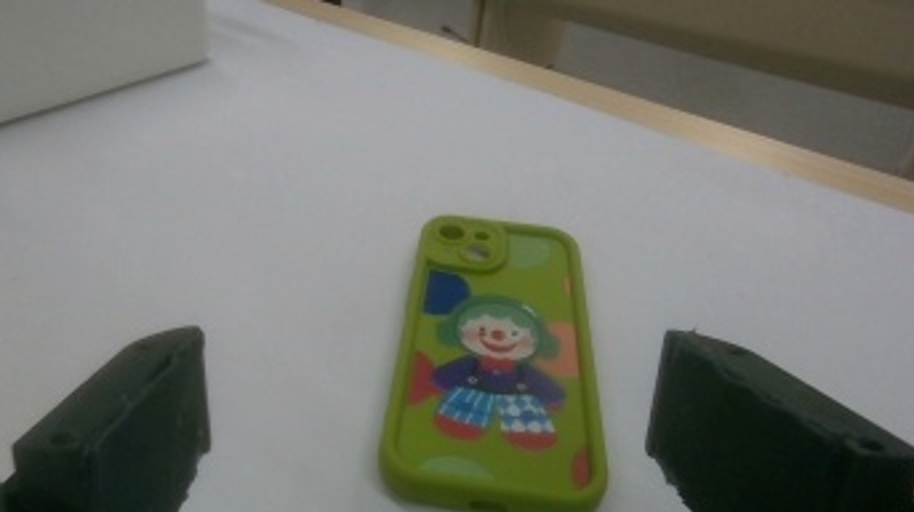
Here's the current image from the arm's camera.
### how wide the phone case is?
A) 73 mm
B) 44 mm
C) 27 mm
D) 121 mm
A)

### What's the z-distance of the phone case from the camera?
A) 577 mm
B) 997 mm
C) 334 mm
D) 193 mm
D)

